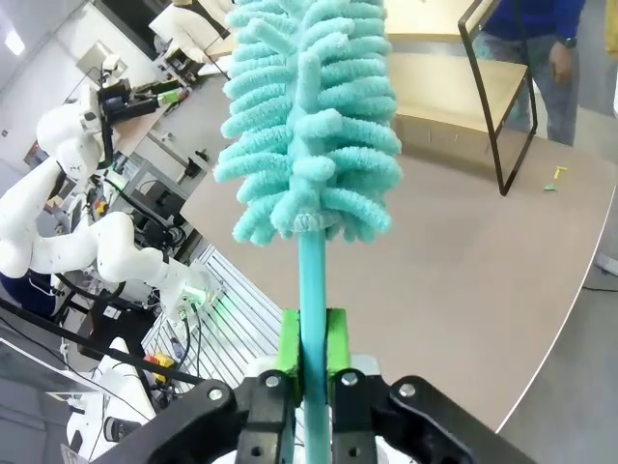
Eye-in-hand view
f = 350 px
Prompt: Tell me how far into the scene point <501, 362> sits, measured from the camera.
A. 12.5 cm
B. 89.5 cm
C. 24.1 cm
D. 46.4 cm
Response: D

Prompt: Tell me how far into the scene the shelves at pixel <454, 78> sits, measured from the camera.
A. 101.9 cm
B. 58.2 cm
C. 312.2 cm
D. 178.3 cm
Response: B

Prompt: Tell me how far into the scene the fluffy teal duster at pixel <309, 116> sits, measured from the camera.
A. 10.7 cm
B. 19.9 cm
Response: A

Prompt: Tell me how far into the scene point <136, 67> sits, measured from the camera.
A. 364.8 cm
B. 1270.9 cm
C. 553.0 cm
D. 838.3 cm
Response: C

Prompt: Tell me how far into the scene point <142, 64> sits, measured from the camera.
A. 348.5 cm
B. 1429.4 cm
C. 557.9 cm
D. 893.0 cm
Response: C

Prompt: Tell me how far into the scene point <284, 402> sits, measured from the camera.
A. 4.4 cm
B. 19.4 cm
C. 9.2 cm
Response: C

